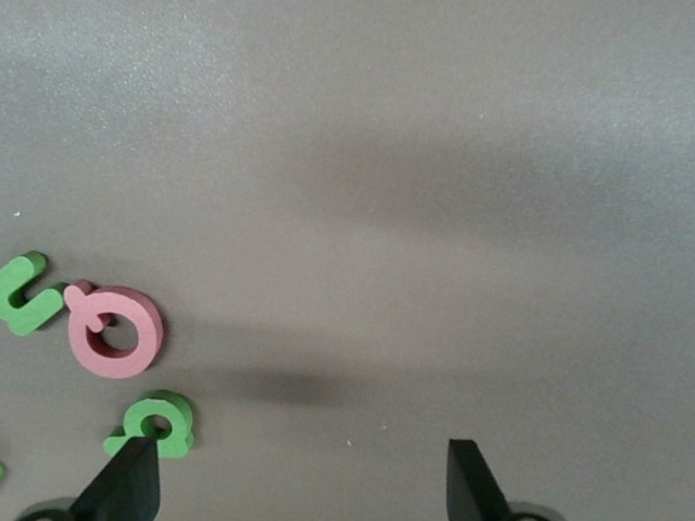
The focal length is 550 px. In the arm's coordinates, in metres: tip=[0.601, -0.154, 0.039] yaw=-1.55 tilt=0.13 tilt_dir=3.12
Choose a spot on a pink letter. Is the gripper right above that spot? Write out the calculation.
Pink letter: at (114, 332)
Going straight down, the gripper lands at: (309, 405)
Offset right in the image ≈ -0.070 m
Offset up in the image ≈ 0.030 m
Image right, in the arm's axes = (cos(yaw), sin(yaw)) = (cos(-1.55), sin(-1.55)) = (0.021, -1.000)
Image up, in the arm's axes = (-sin(yaw), cos(yaw)) = (1.000, 0.021)
Move = offset right · image right + offset up · image up = -0.070 · (0.021, -1.000) + 0.030 · (1.000, 0.021) = (0.029, 0.071) m
Target = tip + move = (0.601, -0.154) + (0.029, 0.071) = (0.630, -0.083) m
Distance to move = √(0.029² + 0.071²) = 0.077 m
Lined up (within 0.02 m)? 0.077 ≥ 0.02, so no
